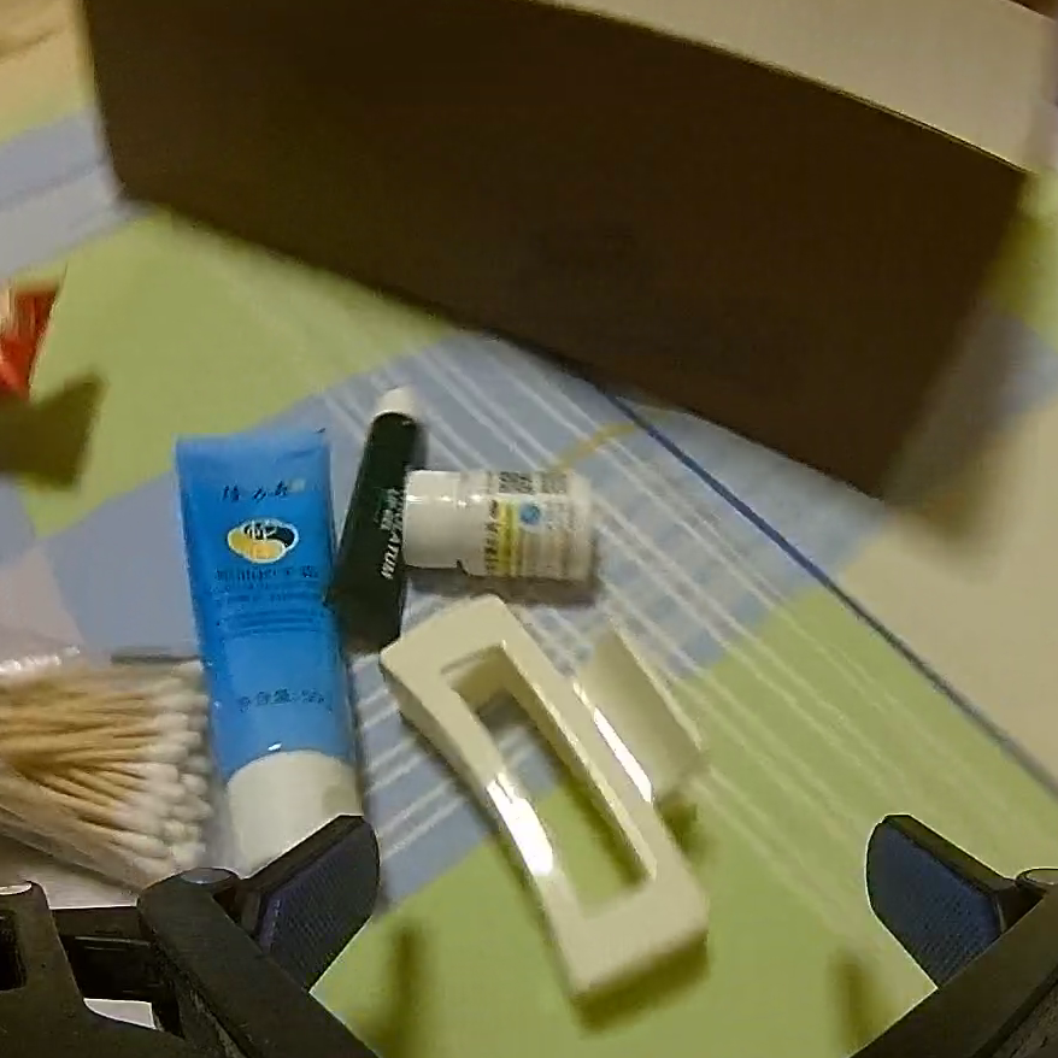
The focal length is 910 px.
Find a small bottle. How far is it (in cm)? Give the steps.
Pixel: (507, 519)
Edges: (400, 529), (596, 532)
Apparent size = √((596 - 400)² + (532 - 529)²) = 196 px
Real size ≈ 4.8 cm
Distance = focal length × real size / apparent size = 910 × 4.8 / 196 = 22.3 cm
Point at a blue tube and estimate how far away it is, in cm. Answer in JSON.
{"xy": [272, 610], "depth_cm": 19.3}
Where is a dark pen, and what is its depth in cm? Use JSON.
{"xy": [375, 538], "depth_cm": 21.9}
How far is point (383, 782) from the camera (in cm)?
19.5
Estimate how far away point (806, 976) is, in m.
0.181
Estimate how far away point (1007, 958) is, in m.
0.073
